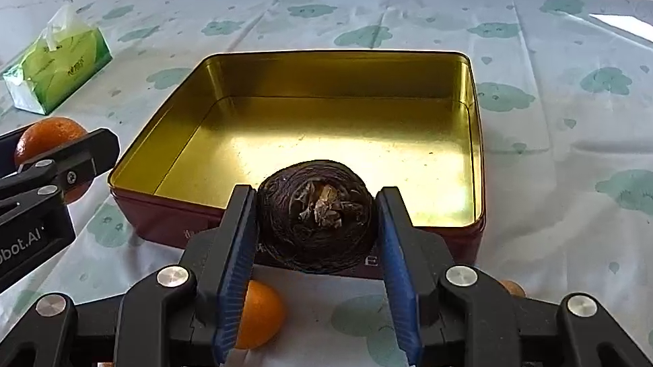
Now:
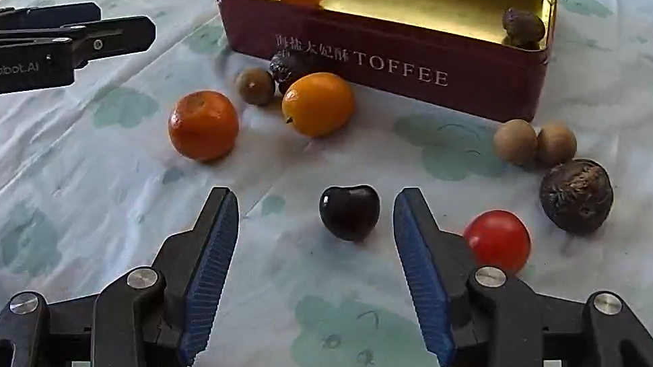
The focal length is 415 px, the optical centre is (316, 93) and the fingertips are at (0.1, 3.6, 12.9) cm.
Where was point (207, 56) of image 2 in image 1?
[116, 248]
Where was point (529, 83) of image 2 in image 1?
[466, 247]
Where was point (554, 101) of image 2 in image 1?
[494, 236]
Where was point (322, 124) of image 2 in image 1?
[257, 337]
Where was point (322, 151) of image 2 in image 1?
[263, 360]
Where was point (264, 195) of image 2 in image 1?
out of view
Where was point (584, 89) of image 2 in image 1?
[523, 211]
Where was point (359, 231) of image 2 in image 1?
out of view
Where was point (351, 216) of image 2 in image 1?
out of view
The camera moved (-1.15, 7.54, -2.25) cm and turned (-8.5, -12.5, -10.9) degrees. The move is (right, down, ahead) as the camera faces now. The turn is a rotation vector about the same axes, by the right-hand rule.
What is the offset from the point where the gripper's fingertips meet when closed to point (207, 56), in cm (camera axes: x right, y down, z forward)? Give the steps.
Same point in image 1: (116, 248)
Lens distortion: too large to triangulate
Depth by eye ≈ 31.9 cm
Right of the camera ≈ -8.6 cm
Down from the camera ≈ -2.9 cm
From the fingertips = (right, down, depth) - fingertips = (-8.6, -2.9, 31.9) - (0.1, 3.6, 12.9) = (-8.7, -6.5, 19.0) cm
Would the fingertips close on that exact spot? no
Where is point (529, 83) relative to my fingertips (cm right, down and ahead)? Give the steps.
Same point in image 1: (466, 247)
Lens distortion: too large to triangulate
Depth by eye ≈ 20.6 cm
Right of the camera ≈ 11.6 cm
Down from the camera ≈ -0.5 cm
From the fingertips = (right, down, depth) - fingertips = (11.6, -0.5, 20.6) - (0.1, 3.6, 12.9) = (11.5, -4.1, 7.7) cm
Would the fingertips close on that exact spot? no
